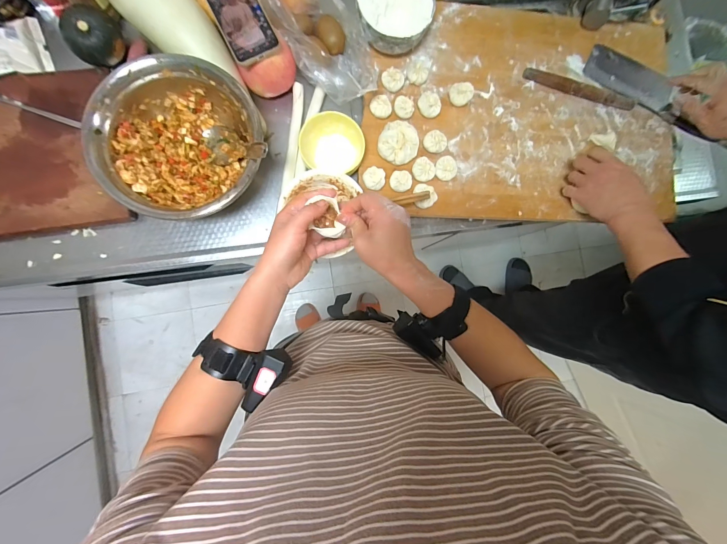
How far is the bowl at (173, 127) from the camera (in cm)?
51.7
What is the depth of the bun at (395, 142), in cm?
56.4
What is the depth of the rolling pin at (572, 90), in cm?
62.3
